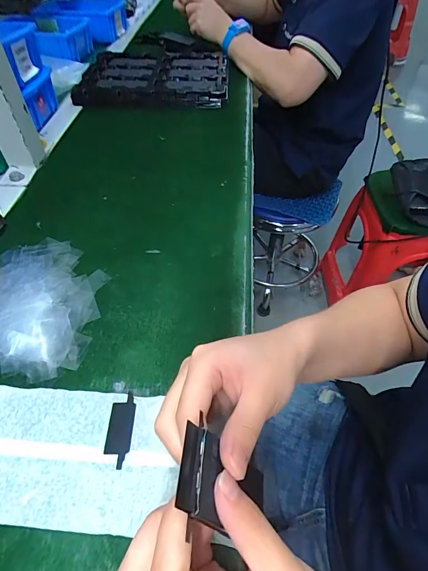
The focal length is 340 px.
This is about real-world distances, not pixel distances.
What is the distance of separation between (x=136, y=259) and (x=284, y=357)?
0.689 ft

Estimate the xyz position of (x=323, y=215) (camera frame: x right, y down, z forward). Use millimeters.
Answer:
(299, -192, 935)

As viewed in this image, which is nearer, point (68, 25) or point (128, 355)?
point (128, 355)

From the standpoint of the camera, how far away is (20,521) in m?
0.223

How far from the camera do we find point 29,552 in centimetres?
21.4

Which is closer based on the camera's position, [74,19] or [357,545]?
[357,545]

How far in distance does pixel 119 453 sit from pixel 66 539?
0.056 m

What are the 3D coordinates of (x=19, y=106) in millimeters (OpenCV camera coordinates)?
(-243, -223, 426)

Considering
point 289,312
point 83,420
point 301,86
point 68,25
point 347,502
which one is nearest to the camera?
point 83,420

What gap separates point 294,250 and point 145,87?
0.895m

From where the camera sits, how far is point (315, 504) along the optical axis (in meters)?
0.396

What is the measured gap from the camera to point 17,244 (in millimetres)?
382

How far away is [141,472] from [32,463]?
7.9 centimetres

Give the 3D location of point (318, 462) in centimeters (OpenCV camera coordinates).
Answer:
(13.5, 22.7, 43.9)

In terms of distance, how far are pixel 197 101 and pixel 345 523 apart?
633 mm

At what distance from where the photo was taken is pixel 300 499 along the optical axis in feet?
1.383

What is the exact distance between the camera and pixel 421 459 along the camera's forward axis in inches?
9.83

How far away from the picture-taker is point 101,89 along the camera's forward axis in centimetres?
59.8

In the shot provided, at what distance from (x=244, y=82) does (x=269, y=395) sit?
2.189ft

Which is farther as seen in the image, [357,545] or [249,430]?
[357,545]

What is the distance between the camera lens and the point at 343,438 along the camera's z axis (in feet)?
1.300

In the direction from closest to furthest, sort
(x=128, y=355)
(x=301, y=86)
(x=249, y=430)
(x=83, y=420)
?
(x=249, y=430), (x=83, y=420), (x=128, y=355), (x=301, y=86)

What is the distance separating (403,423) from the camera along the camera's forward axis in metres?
0.282
